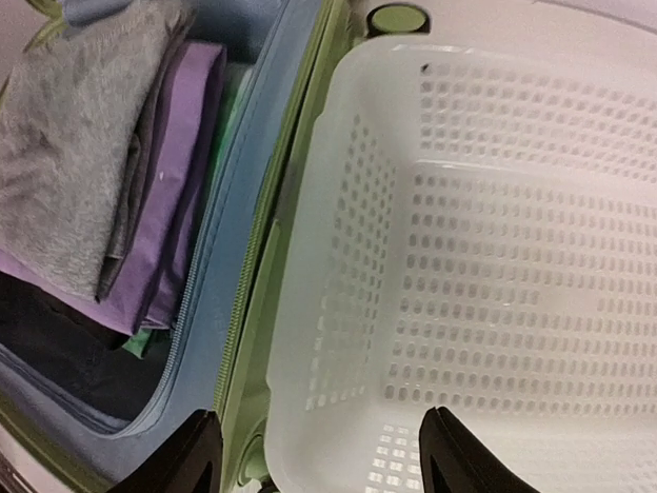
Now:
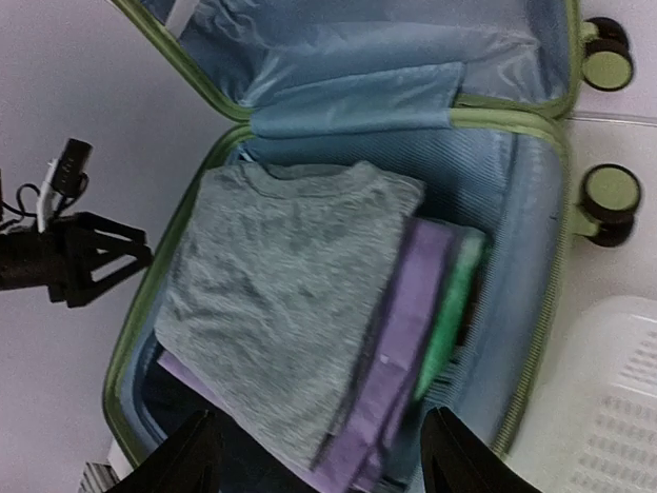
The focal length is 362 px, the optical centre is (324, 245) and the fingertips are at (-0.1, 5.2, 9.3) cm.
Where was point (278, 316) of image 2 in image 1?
[65, 156]
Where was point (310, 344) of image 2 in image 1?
[88, 168]
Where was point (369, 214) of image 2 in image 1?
[138, 32]
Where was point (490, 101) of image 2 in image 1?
out of view
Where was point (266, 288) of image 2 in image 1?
[57, 135]
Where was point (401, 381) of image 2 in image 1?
[178, 192]
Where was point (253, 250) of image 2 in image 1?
[48, 106]
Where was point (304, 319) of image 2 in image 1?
[85, 147]
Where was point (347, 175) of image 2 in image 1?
[126, 11]
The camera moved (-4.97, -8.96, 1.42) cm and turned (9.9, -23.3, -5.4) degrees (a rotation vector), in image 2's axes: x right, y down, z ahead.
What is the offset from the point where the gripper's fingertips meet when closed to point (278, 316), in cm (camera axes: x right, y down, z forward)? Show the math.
Same point in image 1: (65, 156)
Lens distortion: too large to triangulate
Estimated depth ≈ 27.2 cm
Right of the camera = (x - centre x) · depth / focal length = (278 - 324) · 27.2 / 362 = -3.5 cm
Down from the camera = (y - centre y) · depth / focal length = (316 - 245) · 27.2 / 362 = 5.3 cm
From the fingertips = (right, down, depth) - fingertips = (-3.5, 5.3, 27.2) - (-0.1, 5.2, 9.3) = (-3.4, 0.1, 17.9) cm
Would closing now pinch that exact spot? no
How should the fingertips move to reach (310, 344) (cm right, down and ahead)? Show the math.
Same point in image 1: (88, 168)
Lens distortion: too large to triangulate
Estimated depth ≈ 24.3 cm
Right of the camera ≈ -1.0 cm
Down from the camera ≈ 6.9 cm
From the fingertips = (right, down, depth) - fingertips = (-1.0, 6.9, 24.3) - (-0.1, 5.2, 9.3) = (-0.9, 1.7, 15.0) cm
Would closing now pinch that exact spot? no
